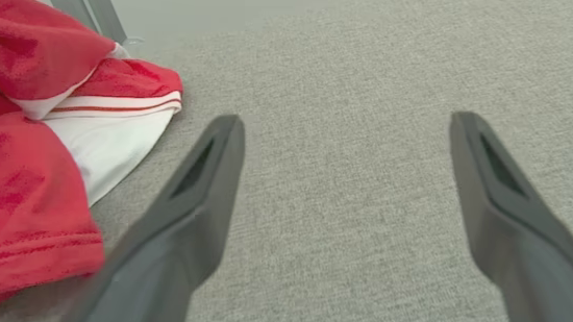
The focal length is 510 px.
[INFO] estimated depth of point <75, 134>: 28.0 centimeters.
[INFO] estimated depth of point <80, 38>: 27.9 centimeters.
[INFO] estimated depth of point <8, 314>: 23.4 centimeters.
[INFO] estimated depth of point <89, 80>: 31.3 centimeters.
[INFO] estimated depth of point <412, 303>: 19.9 centimeters.
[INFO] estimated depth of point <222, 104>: 32.2 centimeters.
